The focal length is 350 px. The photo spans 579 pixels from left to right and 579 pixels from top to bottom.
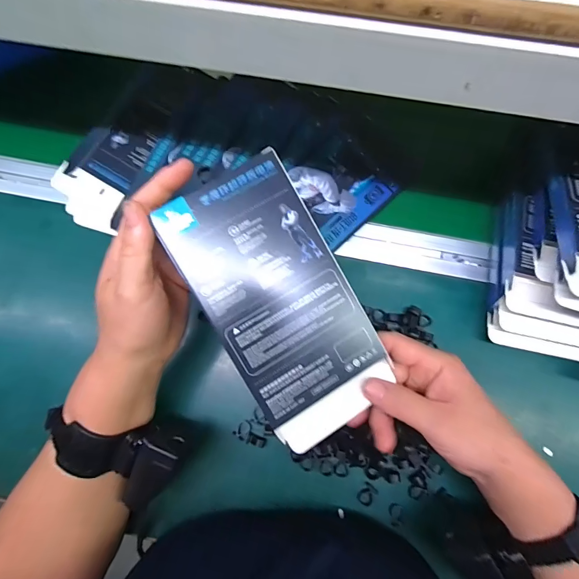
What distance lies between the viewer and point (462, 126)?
401mm

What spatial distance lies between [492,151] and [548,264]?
176 millimetres

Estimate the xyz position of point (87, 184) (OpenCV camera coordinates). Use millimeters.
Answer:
(-201, -105, 350)

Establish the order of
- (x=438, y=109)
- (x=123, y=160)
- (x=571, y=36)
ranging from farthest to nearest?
(x=438, y=109) → (x=123, y=160) → (x=571, y=36)

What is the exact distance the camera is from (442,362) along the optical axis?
25.2 cm

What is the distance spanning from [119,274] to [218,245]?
66 mm

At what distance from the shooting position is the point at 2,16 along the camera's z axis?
0.406 meters

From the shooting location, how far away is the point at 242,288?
9.22 inches

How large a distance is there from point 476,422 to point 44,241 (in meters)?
0.455

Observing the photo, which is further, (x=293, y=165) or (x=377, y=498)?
(x=293, y=165)

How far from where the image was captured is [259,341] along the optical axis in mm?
235

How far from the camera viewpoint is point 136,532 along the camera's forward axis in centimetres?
31.7

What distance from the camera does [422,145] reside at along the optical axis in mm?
424

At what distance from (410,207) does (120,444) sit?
404 millimetres

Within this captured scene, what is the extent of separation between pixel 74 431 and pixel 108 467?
3.8 cm

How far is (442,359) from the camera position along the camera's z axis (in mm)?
255

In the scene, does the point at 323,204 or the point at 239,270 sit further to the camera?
the point at 323,204

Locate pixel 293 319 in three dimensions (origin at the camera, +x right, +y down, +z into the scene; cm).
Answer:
(0.3, 2.1, 23.9)

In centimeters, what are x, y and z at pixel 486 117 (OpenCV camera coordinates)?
(21.8, -19.0, 38.8)

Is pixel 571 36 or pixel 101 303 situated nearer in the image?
pixel 571 36

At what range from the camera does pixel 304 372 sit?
23.9cm

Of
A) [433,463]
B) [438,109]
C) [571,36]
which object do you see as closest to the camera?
[571,36]

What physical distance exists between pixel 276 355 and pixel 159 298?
8.8cm
